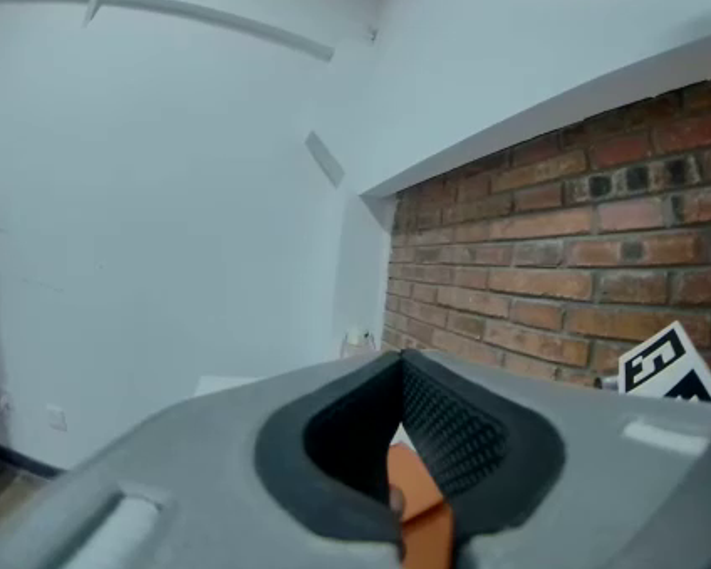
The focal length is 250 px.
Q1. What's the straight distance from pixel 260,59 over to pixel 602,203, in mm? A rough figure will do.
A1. 1311mm.

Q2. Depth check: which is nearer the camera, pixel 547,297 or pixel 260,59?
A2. Pixel 547,297.

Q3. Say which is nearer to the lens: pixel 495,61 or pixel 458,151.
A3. Pixel 495,61.

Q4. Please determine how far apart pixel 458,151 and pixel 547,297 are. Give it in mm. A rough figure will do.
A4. 364mm.

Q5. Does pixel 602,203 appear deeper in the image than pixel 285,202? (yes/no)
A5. No.

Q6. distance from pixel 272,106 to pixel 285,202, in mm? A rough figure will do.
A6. 415mm.

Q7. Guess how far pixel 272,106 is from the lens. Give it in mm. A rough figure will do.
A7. 880mm.

